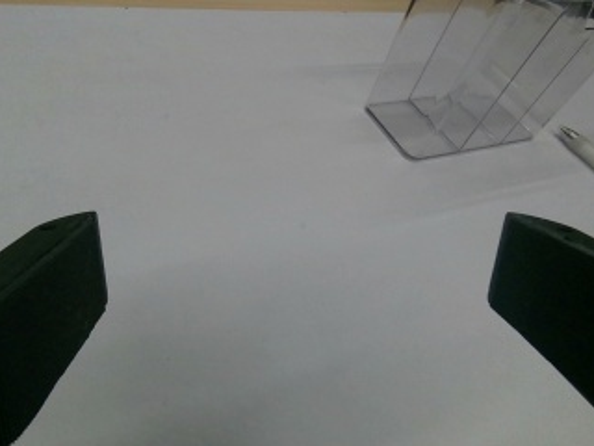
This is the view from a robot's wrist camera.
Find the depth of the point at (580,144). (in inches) Roughly 12.3 in.
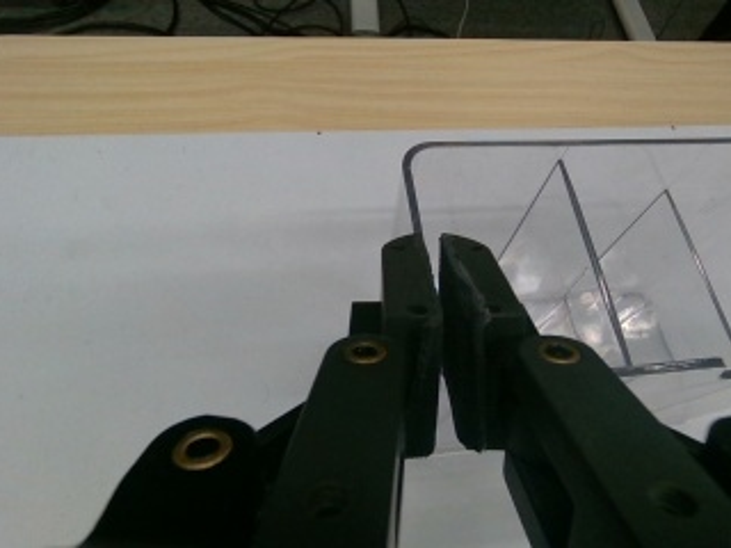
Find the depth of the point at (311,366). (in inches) Roughly 7.8 in.
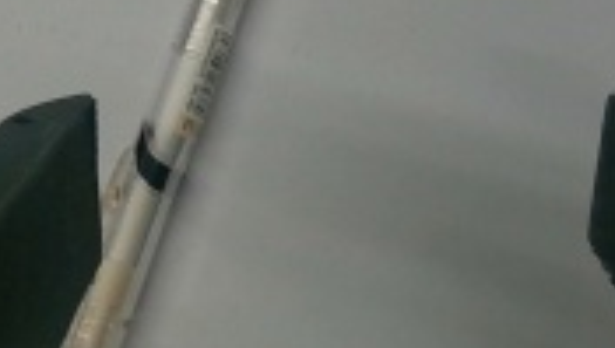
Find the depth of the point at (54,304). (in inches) Roughly 3.2 in.
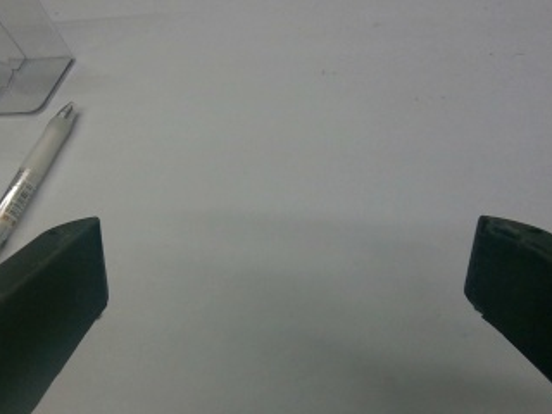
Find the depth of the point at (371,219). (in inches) Roughly 6.2 in.
